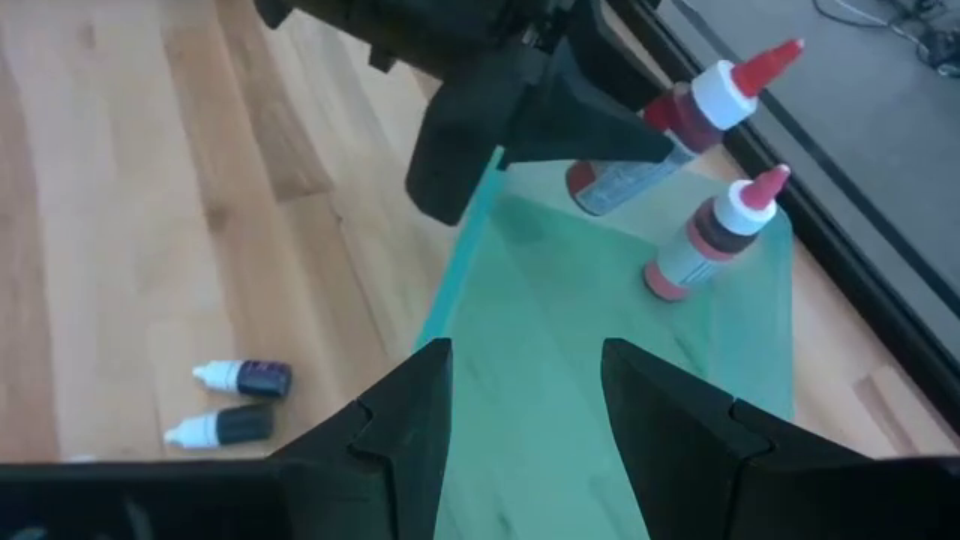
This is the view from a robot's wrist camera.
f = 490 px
distance left right from fingers to the bottle seen at x=705, y=105 (mm)? Tell me briefly.
=> Around 86 mm right.
Distance from the jaw tips to the bottle seen at x=705, y=105 along the approach axis (mm)? Tell me briefly.
=> Roughly 125 mm ahead of the tips.
What's the vertical misalignment between the gripper heading and the bottle seen at x=705, y=105, seen in the wrist cam (mm)? Tell me briefly.
=> Looks like 50 mm up.
